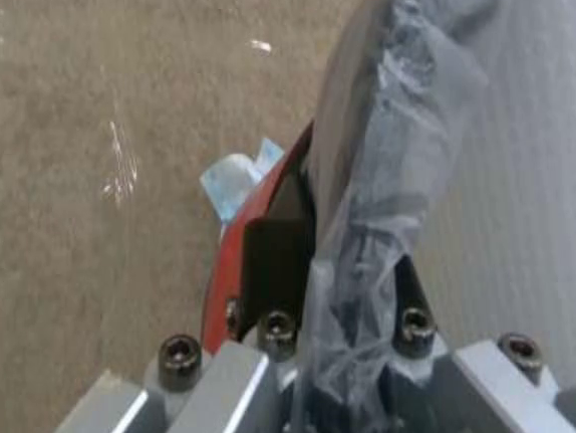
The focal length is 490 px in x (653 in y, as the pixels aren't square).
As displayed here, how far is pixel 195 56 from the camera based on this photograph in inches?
18.02

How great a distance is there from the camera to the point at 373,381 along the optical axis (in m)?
0.10

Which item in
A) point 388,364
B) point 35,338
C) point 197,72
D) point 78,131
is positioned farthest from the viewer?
point 197,72

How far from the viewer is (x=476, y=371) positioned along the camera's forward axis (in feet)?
0.28

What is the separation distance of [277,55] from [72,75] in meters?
0.19

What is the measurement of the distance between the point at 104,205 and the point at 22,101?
9.7 centimetres

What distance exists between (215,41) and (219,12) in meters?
0.03

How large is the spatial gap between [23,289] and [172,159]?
139 mm

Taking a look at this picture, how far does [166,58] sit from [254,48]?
0.09 m

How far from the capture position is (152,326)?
14.53 inches

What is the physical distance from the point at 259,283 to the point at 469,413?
50 mm

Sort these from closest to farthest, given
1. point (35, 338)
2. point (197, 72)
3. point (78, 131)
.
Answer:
point (35, 338) → point (78, 131) → point (197, 72)

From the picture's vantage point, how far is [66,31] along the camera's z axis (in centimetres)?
42.7

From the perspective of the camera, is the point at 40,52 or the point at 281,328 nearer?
the point at 281,328

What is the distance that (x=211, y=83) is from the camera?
1.489 feet

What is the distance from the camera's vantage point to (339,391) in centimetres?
9.7

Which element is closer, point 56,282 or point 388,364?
point 388,364

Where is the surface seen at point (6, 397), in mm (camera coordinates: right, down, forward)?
(-191, 92, 325)

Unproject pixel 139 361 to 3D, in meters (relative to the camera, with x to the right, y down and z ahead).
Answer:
(-0.109, 0.080, 0.359)

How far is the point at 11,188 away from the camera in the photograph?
0.37 metres

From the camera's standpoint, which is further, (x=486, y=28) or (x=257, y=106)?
(x=257, y=106)

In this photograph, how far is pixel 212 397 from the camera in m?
0.08

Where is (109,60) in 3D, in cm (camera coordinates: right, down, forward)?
(-15.9, -10.4, 43.1)
